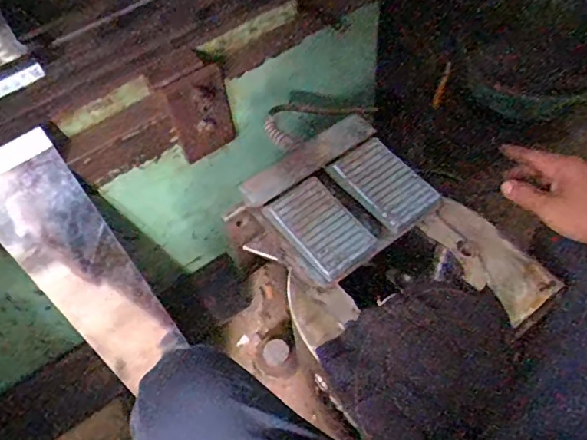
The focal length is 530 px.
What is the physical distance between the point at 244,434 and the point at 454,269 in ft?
0.853

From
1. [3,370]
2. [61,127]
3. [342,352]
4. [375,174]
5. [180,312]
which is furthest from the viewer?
[180,312]

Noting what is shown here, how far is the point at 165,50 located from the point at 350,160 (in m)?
0.271

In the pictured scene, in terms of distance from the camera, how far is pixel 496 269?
54.3cm

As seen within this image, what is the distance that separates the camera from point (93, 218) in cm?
66.5

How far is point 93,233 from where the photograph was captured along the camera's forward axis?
2.207 feet

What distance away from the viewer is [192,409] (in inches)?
18.83

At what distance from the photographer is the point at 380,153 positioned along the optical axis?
583 millimetres

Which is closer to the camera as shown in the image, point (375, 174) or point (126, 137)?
point (375, 174)

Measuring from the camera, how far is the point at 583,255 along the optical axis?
52.3 cm

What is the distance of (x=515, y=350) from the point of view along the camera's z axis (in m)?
0.510

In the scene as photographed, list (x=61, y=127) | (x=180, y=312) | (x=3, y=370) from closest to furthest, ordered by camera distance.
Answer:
(x=61, y=127)
(x=3, y=370)
(x=180, y=312)

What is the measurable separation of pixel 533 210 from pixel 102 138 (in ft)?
1.650

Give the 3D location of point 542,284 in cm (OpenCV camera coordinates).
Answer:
(24.6, 6.4, 53.0)

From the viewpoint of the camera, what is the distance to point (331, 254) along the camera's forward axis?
53.4cm

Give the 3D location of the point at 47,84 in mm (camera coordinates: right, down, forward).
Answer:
(-290, -160, 626)

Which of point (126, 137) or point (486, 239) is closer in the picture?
point (486, 239)

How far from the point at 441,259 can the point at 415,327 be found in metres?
0.077

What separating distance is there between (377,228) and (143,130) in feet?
1.040

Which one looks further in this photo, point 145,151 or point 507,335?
point 145,151

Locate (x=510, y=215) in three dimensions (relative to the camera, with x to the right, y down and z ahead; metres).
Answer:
(0.225, -0.005, 0.555)

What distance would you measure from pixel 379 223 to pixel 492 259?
120mm

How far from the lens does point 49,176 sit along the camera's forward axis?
0.616 meters
